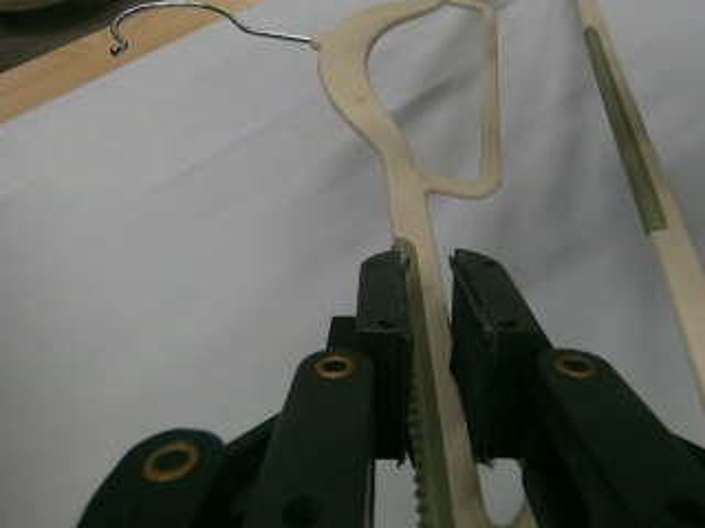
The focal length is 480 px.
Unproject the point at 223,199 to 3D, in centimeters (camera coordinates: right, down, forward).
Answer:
(-6.5, -3.3, 24.6)

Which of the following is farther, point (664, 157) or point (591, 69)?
point (591, 69)

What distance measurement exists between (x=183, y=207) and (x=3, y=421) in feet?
0.385

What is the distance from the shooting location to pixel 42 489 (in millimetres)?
182

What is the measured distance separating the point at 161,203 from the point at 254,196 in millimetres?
49

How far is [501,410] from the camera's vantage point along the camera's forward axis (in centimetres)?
7.7

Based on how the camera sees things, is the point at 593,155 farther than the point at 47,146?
No

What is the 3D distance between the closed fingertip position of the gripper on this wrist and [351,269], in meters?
0.102

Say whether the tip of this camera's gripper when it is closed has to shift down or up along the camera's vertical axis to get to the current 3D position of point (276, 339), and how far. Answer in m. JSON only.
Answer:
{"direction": "down", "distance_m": 0.024}

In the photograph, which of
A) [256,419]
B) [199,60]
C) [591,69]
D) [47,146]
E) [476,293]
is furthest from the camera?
[199,60]

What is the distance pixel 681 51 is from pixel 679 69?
0.65 inches

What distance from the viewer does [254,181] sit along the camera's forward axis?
9.85 inches

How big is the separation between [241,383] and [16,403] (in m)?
0.094

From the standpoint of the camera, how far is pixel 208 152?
266 millimetres

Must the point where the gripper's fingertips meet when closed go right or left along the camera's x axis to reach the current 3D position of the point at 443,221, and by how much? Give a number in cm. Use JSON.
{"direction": "right", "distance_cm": 2.7}

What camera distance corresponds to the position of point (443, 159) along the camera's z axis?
24.0 centimetres

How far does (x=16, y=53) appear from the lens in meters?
1.477

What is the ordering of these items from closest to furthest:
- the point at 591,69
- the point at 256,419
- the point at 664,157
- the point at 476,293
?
1. the point at 476,293
2. the point at 256,419
3. the point at 664,157
4. the point at 591,69

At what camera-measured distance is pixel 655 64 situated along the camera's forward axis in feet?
0.846

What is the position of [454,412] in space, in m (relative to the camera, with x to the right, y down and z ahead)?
(0.018, 0.027, 0.085)

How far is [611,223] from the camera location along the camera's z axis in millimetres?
208

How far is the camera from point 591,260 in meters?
0.200

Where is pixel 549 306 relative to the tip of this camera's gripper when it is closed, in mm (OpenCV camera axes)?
(65, 10, 79)

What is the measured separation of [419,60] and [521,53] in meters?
0.060

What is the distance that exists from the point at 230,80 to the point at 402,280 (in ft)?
0.822

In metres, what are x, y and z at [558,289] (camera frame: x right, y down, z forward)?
(0.086, 0.011, 0.195)
